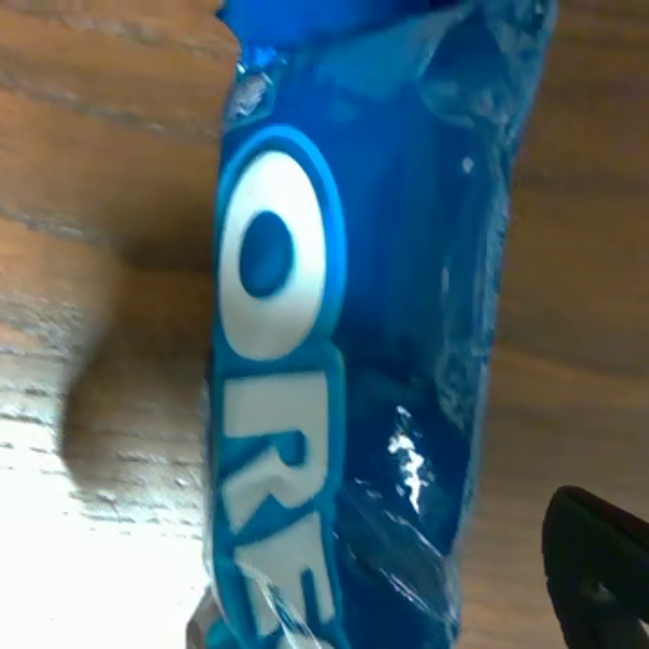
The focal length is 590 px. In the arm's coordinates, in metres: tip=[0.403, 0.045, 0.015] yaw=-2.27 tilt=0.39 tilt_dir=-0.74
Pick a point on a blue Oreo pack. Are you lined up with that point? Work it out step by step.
Blue Oreo pack: pixel (386, 87)
Going straight down, the gripper lands at: (249, 536)
Gap right in the image ~ 0.016 m
Gap up in the image ~ 0.065 m
Image right, in the arm's axes = (cos(yaw), sin(yaw)) = (cos(-2.27), sin(-2.27)) = (-0.644, -0.765)
Image up, in the arm's axes = (-sin(yaw), cos(yaw)) = (0.765, -0.644)
Move = gap right * image right + gap up * image up = 0.016 * (-0.644, -0.765) + 0.065 * (0.765, -0.644) = (0.039, -0.054) m
New position = tip + move = (0.403, 0.045) + (0.039, -0.054) = (0.442, -0.009) m
Distance to move = sqrt(0.039**2 + (-0.054)**2) = 0.067 m
Lined up (within 0.02 m)? 0.067 >= 0.02, so no
